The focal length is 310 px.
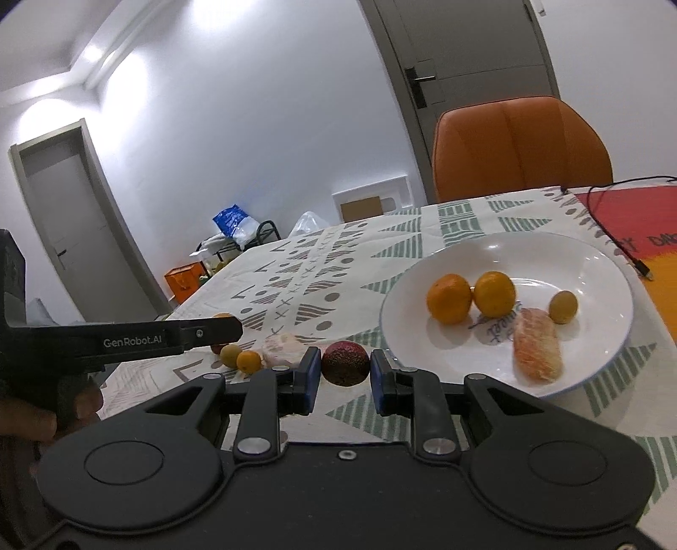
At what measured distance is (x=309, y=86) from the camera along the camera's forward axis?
1552 millimetres

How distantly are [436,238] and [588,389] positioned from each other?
0.299 meters

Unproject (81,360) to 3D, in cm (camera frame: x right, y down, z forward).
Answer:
(-11.9, 3.6, 10.0)

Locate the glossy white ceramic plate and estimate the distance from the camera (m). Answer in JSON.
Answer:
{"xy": [609, 271], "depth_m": 0.191}

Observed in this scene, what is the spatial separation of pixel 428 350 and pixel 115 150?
3.113m

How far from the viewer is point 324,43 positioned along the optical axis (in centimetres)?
138.8

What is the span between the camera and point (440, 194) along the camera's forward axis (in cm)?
68.0

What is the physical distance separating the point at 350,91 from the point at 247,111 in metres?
0.671

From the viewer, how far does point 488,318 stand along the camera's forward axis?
0.826 ft

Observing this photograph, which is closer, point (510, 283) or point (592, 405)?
point (592, 405)

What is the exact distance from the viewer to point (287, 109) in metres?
1.657

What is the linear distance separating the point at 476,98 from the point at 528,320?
1598 mm

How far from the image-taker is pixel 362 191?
1.780m

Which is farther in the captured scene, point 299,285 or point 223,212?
point 223,212

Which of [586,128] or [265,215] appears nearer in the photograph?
[586,128]

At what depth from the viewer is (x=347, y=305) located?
0.354 meters

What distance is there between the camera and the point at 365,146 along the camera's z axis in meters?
1.668

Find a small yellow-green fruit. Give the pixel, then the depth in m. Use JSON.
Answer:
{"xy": [563, 307], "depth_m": 0.202}

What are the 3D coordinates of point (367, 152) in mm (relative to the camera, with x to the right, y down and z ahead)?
(109, -715, 1687)
